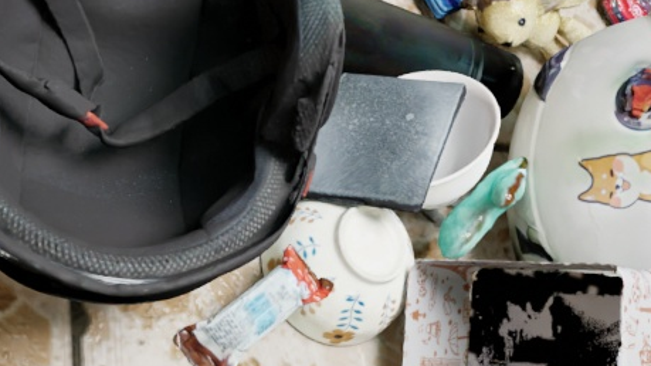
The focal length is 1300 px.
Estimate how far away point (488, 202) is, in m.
0.91
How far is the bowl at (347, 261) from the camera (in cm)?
90.9
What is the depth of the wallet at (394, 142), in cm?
92.5
